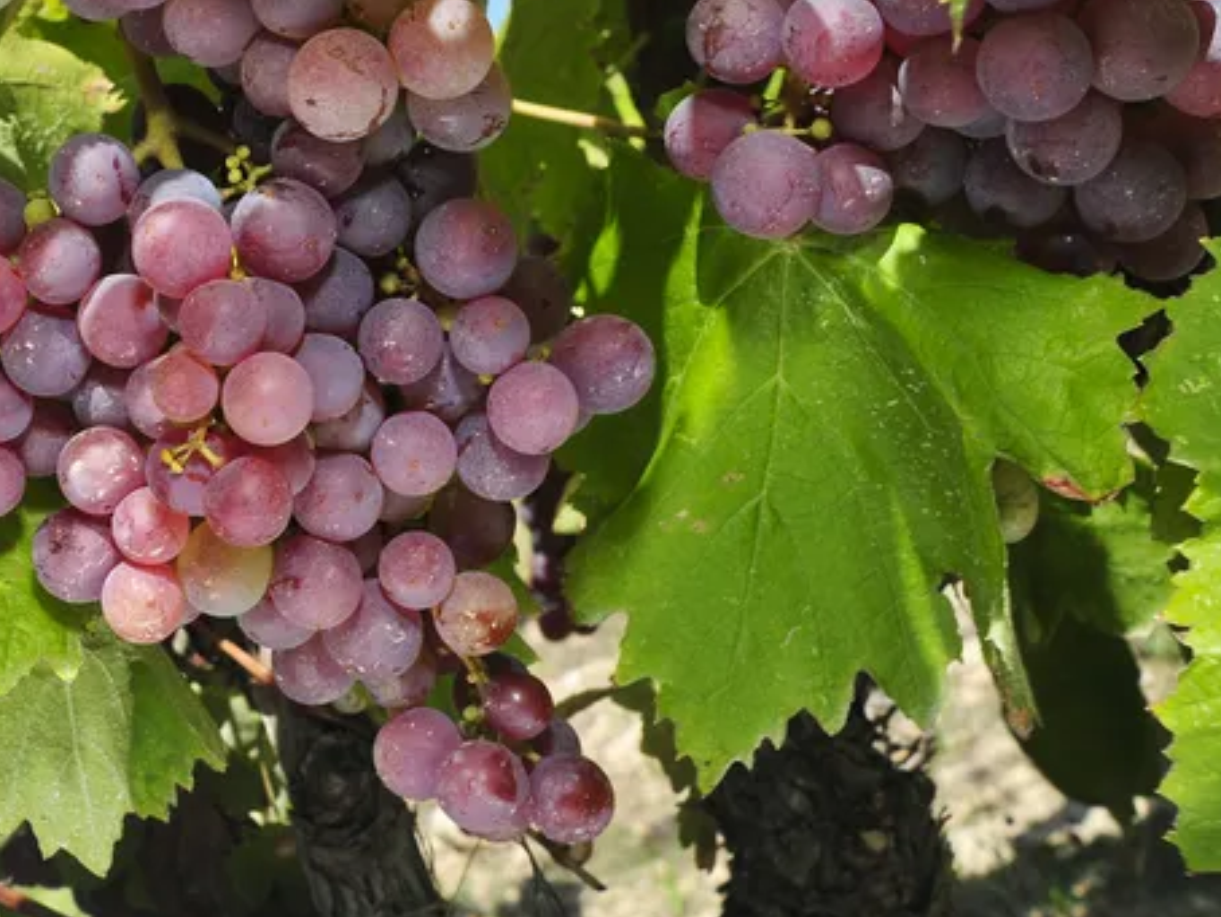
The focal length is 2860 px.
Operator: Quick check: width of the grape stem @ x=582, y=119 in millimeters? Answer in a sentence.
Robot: The width across the grape stem @ x=582, y=119 works out to 3 millimeters.
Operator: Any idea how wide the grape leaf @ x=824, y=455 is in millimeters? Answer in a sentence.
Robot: For the grape leaf @ x=824, y=455, the width is 102 millimeters.
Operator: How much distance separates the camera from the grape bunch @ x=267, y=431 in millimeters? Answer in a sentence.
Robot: The camera sees the grape bunch @ x=267, y=431 at a depth of 465 millimeters.
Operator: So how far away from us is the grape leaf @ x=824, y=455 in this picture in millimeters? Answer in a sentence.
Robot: The estimated depth of the grape leaf @ x=824, y=455 from the camera is 516 millimeters.
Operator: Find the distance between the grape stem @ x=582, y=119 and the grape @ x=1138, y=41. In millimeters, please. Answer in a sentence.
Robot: A string stretched from the grape stem @ x=582, y=119 to the grape @ x=1138, y=41 would measure 120 millimeters.
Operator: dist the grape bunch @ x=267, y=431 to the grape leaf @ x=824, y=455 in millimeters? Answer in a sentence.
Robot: The direct distance between the grape bunch @ x=267, y=431 and the grape leaf @ x=824, y=455 works out to 110 millimeters.
